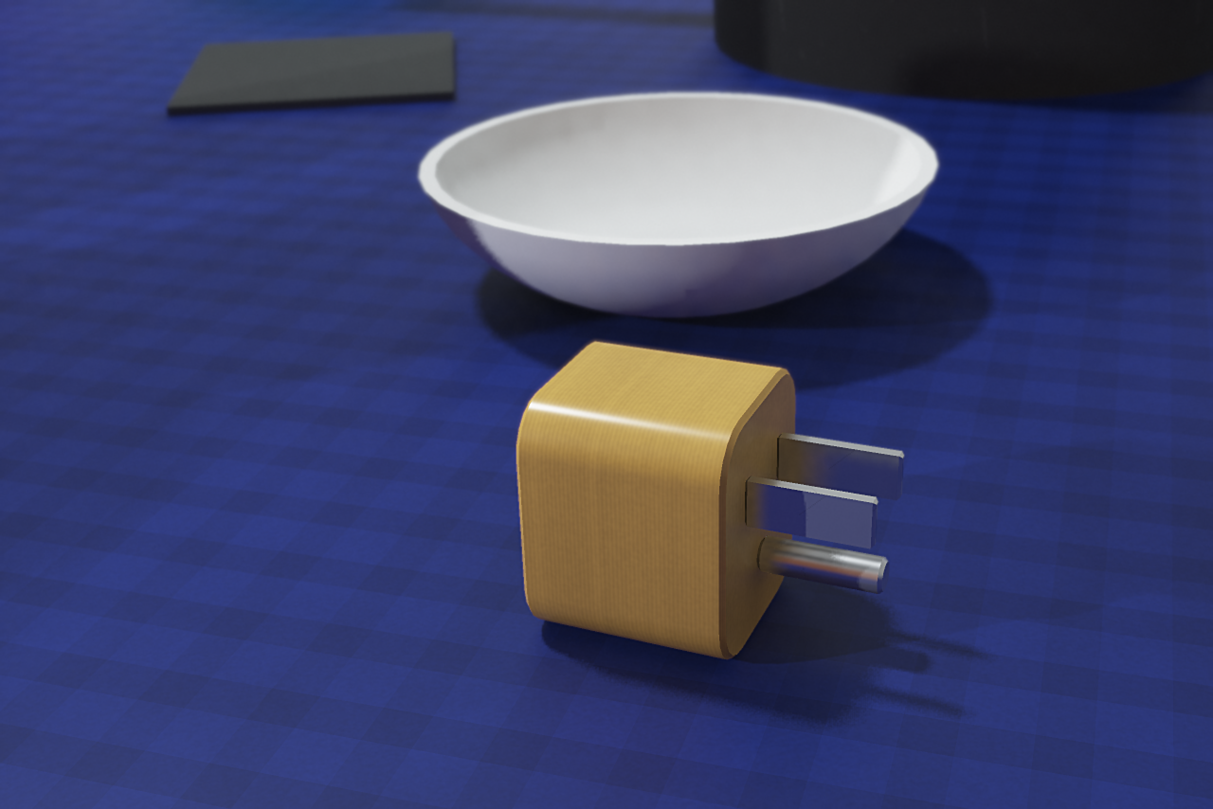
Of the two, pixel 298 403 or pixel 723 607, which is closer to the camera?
pixel 723 607

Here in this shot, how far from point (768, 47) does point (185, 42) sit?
206 millimetres

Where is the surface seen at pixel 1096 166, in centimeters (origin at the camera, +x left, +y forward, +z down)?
(-11.9, 38.4, -5.8)

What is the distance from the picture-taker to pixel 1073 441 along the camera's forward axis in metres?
0.25

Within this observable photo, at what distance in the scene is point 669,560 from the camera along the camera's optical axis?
0.19 metres

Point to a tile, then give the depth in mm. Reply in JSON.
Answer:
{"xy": [317, 74], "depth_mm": 483}

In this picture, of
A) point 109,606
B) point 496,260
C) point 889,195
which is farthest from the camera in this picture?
point 889,195

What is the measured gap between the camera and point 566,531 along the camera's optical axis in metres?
0.20

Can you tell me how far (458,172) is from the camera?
0.33m

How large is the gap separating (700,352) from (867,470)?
0.09m

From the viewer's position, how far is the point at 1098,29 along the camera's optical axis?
1.428 feet

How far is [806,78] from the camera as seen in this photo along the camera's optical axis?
464mm

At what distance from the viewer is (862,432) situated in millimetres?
259

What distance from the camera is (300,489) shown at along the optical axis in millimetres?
247

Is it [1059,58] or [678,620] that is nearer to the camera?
[678,620]

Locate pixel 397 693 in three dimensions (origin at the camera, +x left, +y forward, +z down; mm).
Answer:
(26, 197, 36)

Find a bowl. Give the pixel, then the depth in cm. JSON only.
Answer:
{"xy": [678, 194], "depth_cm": 35.3}

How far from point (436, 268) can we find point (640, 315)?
56 mm

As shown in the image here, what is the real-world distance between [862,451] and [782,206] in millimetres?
153
